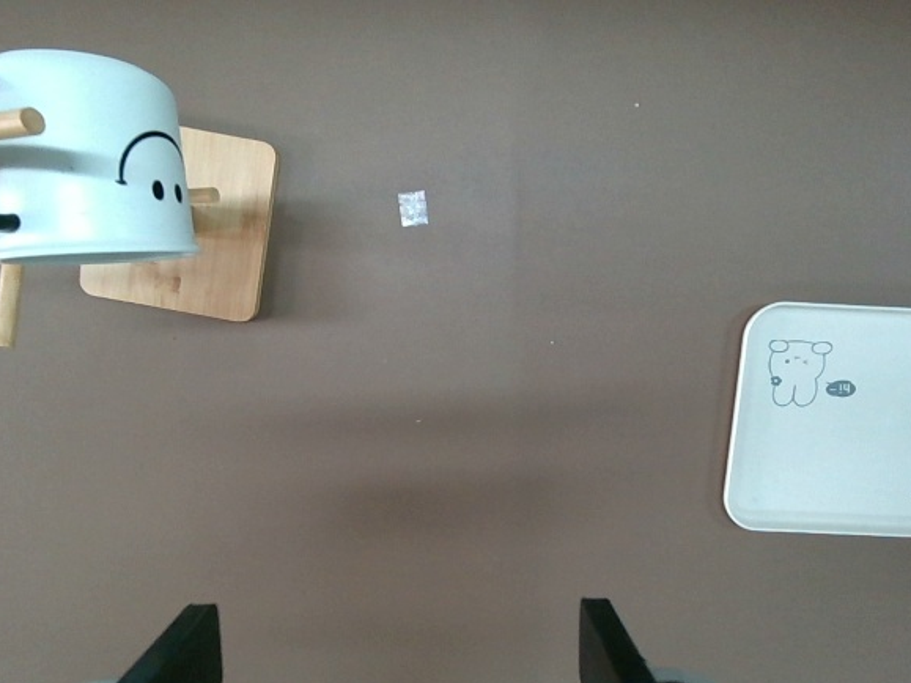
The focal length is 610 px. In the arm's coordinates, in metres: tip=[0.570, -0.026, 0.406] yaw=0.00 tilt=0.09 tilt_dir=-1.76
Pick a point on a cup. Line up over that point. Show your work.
Cup: pixel (76, 156)
Where the gripper would land: (438, 375)
Error right in the image ≈ -0.150 m
Error up in the image ≈ 0.147 m
Image right, in the arm's axes = (cos(yaw), sin(yaw)) = (cos(0.00), sin(0.00)) = (1.000, 0.000)
Image up, in the arm's axes = (-sin(yaw), cos(yaw)) = (0.000, 1.000)
Move = error right · image right + error up · image up = -0.150 · (1.000, 0.000) + 0.147 · (0.000, 1.000) = (-0.150, 0.147) m
Target = tip + move = (0.570, -0.026) + (-0.150, 0.147) = (0.420, 0.121) m
Distance to move = √((-0.150)² + 0.147²) = 0.210 m
Already lined up (within 0.02 m)? 0.210 ≥ 0.02, so no
